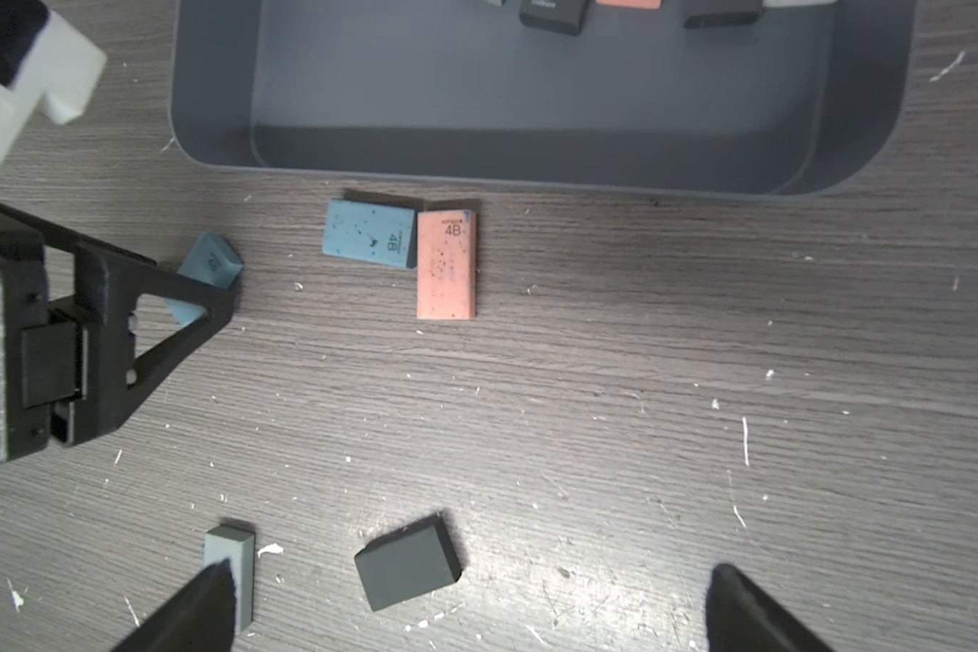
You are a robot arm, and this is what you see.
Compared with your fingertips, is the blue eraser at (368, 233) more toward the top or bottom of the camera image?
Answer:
top
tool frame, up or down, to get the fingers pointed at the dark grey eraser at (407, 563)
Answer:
down
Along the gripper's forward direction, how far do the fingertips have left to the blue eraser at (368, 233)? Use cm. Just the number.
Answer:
14.6
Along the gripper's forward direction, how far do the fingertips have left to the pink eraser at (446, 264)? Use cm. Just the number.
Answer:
13.0
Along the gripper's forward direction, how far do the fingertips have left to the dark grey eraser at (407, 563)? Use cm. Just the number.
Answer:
8.0
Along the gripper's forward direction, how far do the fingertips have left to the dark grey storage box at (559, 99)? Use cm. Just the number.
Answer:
15.3
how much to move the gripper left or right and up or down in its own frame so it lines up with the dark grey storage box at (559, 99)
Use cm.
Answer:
right 3.0, then up 7.1
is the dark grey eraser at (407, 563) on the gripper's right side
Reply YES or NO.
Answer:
NO
